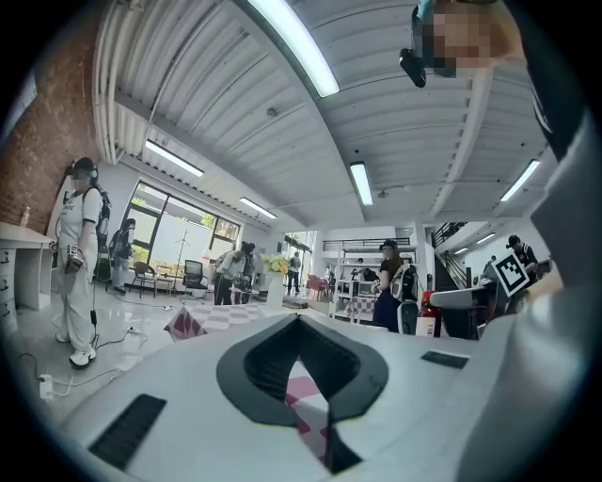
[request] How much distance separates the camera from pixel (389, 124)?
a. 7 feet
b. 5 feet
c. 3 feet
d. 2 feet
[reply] b
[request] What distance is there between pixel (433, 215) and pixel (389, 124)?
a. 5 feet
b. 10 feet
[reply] b
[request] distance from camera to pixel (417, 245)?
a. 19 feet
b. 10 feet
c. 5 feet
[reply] b
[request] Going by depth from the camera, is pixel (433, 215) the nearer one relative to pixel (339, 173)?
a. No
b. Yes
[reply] a
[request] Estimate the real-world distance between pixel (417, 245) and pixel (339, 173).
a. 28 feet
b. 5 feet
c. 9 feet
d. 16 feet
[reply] c
